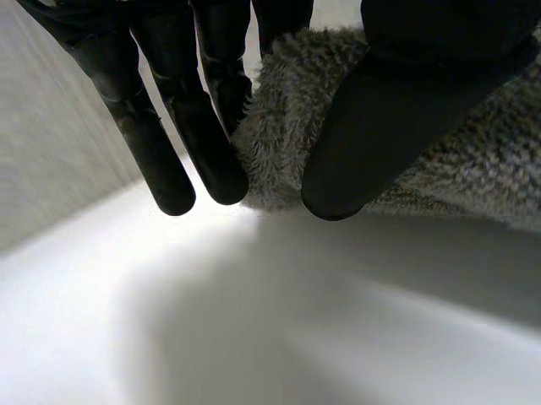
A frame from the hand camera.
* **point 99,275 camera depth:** 357 millimeters
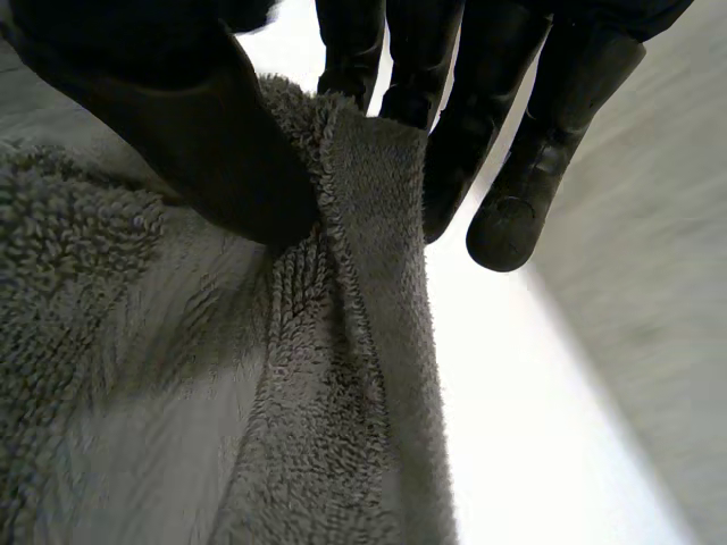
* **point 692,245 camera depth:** 456 millimeters
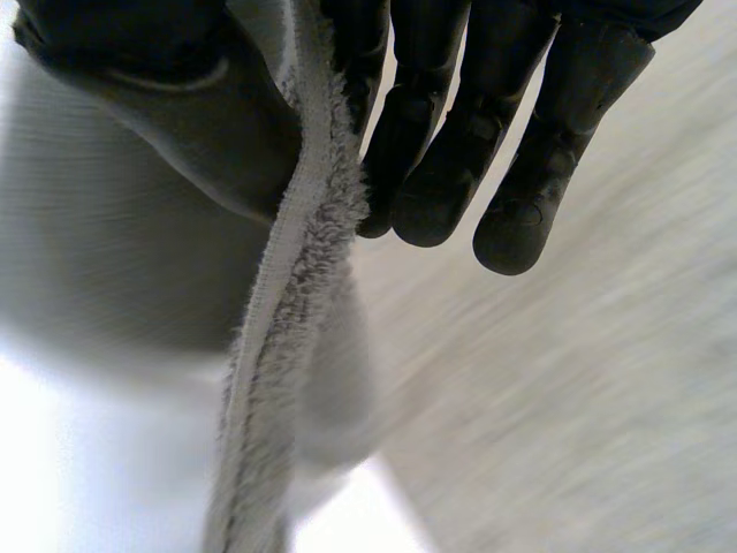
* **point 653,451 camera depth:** 448 millimeters
